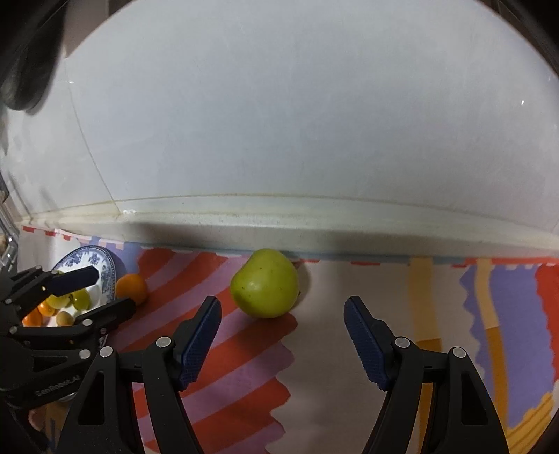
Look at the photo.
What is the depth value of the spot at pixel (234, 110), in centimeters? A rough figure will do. Approximately 12 cm.
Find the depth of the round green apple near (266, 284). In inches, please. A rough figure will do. Approximately 5 in.
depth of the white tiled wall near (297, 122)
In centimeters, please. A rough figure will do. Approximately 12 cm.
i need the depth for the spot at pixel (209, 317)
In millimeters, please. Approximately 98 mm.
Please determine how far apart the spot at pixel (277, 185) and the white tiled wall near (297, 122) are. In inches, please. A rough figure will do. Approximately 2 in.
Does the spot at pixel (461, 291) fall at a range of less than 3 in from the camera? No.
